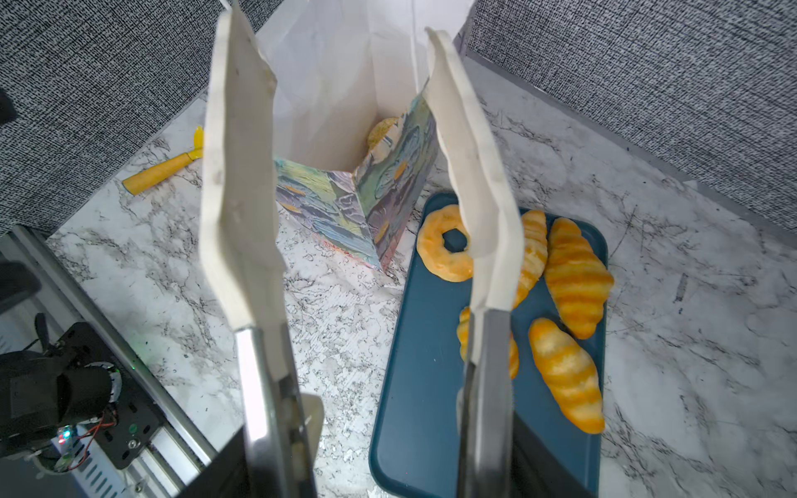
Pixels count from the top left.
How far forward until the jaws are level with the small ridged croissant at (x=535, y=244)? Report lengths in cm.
25.9 centimetres
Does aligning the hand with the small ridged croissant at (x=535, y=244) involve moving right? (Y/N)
Y
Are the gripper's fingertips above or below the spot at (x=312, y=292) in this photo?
below
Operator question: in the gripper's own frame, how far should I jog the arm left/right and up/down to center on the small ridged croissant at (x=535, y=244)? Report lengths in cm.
right by 19.9 centimetres and down by 8.2 centimetres
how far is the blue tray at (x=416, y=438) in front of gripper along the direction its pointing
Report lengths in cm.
14.7 centimetres
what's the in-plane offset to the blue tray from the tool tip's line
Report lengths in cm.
right by 4.1 centimetres and down by 28.3 centimetres
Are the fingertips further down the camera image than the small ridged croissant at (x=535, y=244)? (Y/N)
Y
